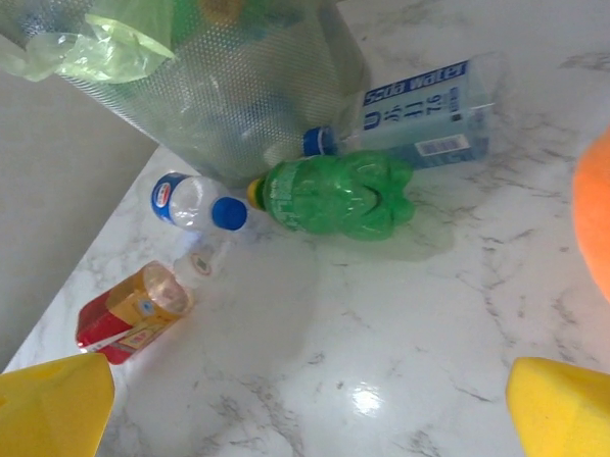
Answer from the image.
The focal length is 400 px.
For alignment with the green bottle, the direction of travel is right.
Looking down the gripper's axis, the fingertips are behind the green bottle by 7.0 in.
